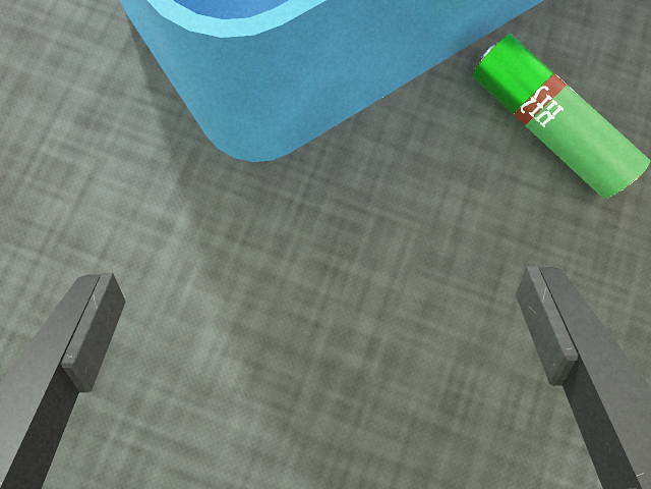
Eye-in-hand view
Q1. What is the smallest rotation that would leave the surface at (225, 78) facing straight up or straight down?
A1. 90°

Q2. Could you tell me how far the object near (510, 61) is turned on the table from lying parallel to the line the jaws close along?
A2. 47°

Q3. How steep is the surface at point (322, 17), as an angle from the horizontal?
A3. 90°

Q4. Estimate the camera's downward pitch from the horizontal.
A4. 79°

